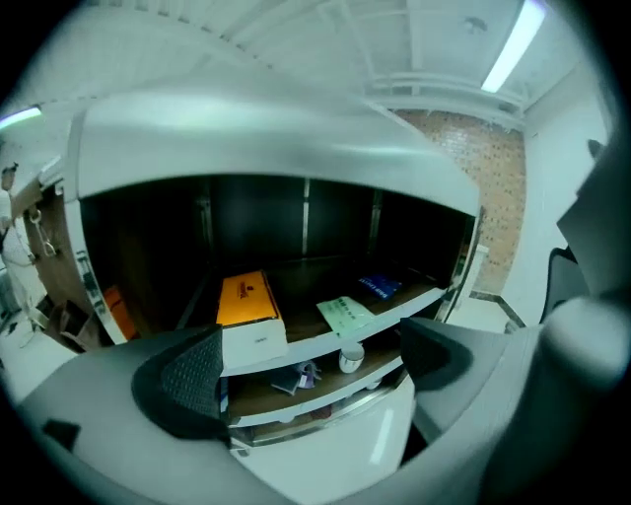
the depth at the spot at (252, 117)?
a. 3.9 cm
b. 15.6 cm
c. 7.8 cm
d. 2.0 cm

c.

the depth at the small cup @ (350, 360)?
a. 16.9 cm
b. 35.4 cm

b.

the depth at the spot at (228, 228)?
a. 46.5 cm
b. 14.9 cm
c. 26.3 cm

a.

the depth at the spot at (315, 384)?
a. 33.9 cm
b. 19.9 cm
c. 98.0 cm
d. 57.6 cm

a.

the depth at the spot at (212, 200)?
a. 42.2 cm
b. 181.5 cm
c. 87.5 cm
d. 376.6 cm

a.

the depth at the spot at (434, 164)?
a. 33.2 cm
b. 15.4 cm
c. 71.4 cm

b.

